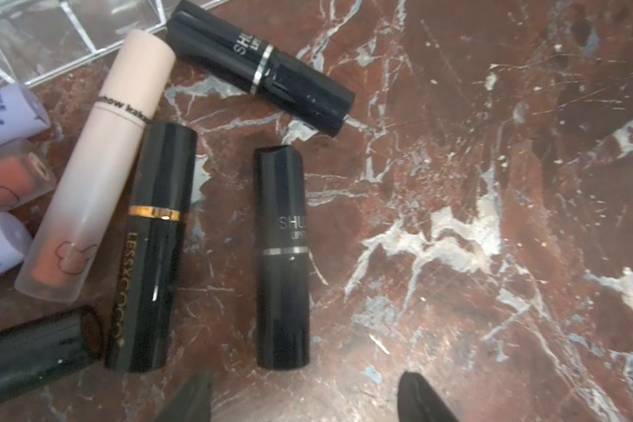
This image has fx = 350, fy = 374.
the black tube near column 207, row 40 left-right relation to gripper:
left
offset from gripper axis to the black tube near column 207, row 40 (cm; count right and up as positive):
-3.6, 7.8
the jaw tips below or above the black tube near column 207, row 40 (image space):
below
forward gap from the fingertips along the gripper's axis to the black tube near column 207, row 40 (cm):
7.9
